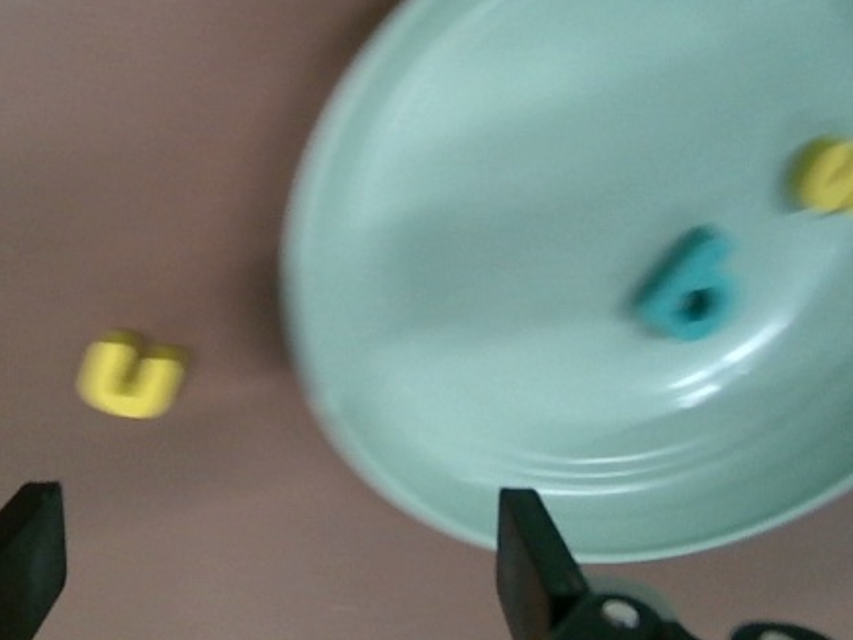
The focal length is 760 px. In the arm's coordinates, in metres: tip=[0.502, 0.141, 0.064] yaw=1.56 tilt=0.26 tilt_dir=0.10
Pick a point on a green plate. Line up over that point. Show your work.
Green plate: pixel (529, 32)
Spot straight below the gripper: (292, 344)
Offset right in the image: about 0.062 m
Offset up in the image: about 0.091 m
Image right, in the arm's axes = (cos(yaw), sin(yaw)) = (cos(1.56), sin(1.56)) = (0.011, 1.000)
Image up, in the arm's axes = (-sin(yaw), cos(yaw)) = (-1.000, 0.011)
Move = offset right * image right + offset up * image up = 0.062 * (0.011, 1.000) + 0.091 * (-1.000, 0.011) = (-0.090, 0.063) m
New position = tip + move = (0.502, 0.141) + (-0.090, 0.063) = (0.412, 0.204) m
Distance to move = sqrt((-0.090)^2 + 0.063^2) = 0.110 m
Lined up to begin with (within 0.02 m)? 0.110 >= 0.02, so no
